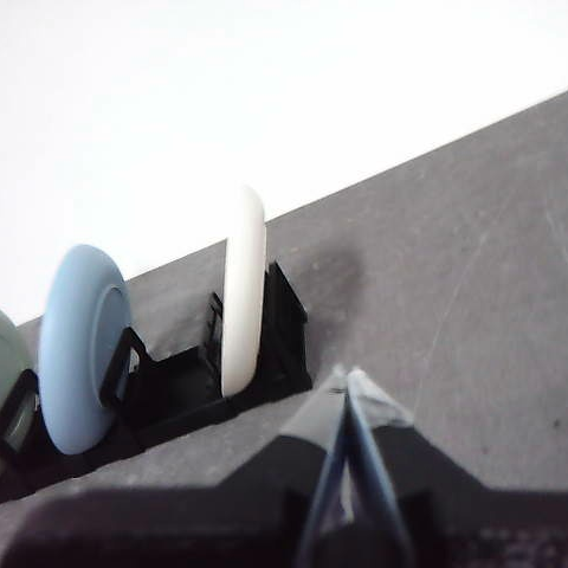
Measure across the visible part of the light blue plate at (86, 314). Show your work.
Physical span ≈ 18.2 cm
Edge pixels: (63, 452), (99, 250)
Span in the image = √((99 - 63)² + (452 - 250)²) = 205 px
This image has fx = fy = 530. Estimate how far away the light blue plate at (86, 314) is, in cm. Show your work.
Depth = focal length × physical span / span in the image = 530 × 18.2 / 205 = 47.1 cm
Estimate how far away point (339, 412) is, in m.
0.106
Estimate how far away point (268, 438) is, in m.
0.467
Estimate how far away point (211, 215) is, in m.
0.834
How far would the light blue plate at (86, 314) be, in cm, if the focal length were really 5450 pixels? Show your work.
Depth = focal length × physical span / span in the image = 5450 × 18.2 / 205 = 483.9 cm
